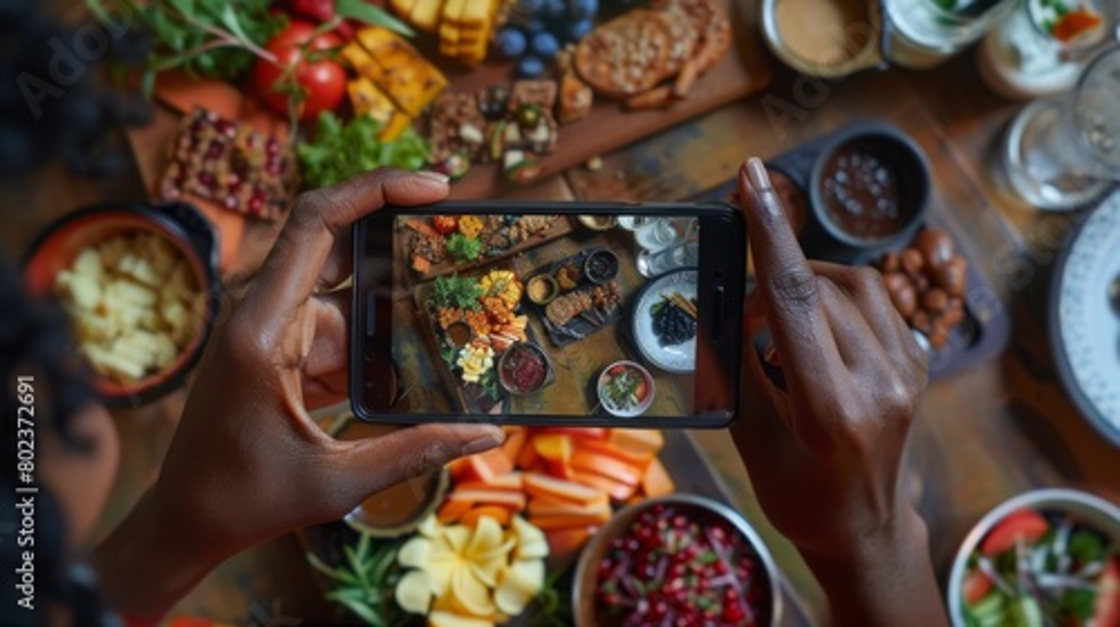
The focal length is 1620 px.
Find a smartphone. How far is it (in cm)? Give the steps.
Pixel: (547, 314)
Endpoints: (355, 314), (740, 310)
Span in pixels = √((740 − 355)² + (314 − 310)²) = 385 px
Real span ≈ 16.3 cm
Distance = focal length × real span ÷ span in pixels = 1620 × 16.3 ÷ 385 = 68.6 cm
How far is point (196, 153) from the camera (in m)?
0.859
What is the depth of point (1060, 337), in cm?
85.7
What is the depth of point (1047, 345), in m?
0.880
